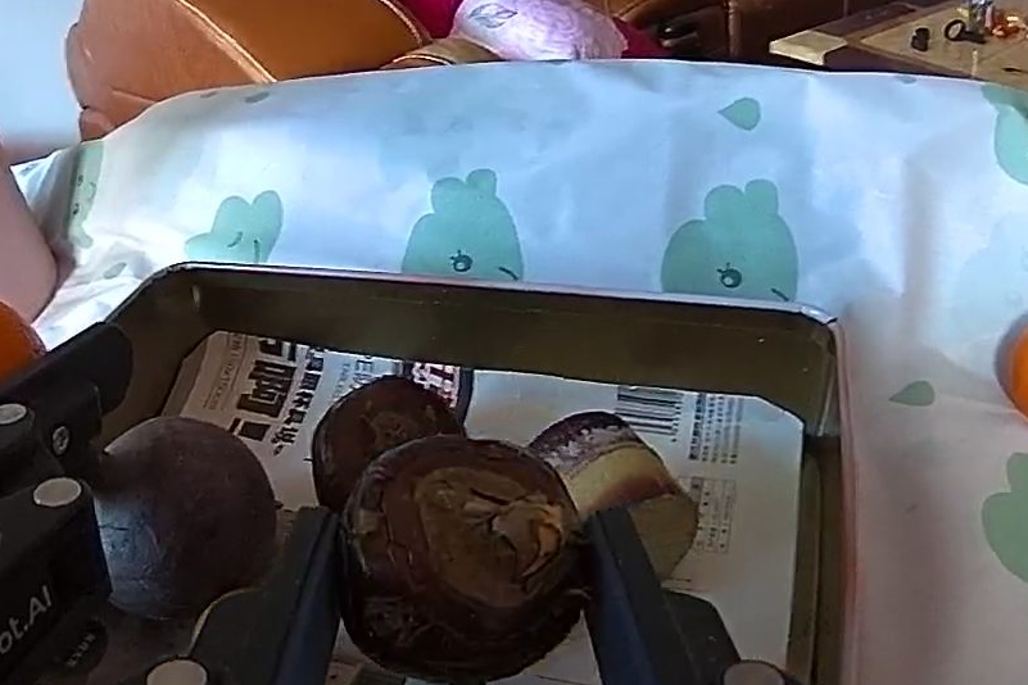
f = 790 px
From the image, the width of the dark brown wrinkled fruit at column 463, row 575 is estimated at 0.033 meters.
